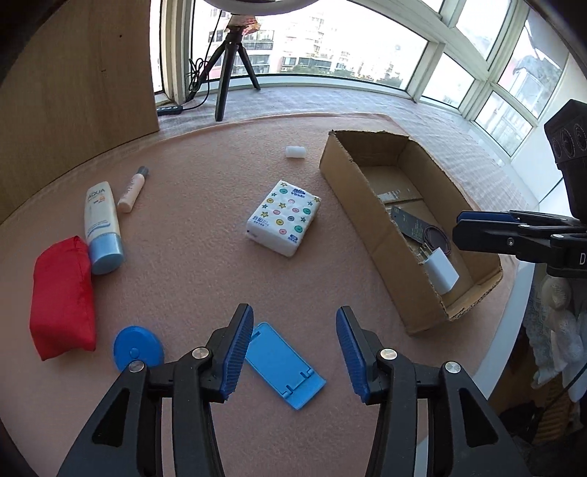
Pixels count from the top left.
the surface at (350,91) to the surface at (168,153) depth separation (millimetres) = 286
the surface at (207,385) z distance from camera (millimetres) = 63
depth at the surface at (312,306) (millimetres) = 210
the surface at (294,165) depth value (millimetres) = 309
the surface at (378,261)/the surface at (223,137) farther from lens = surface at (223,137)
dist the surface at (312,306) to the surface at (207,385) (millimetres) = 155
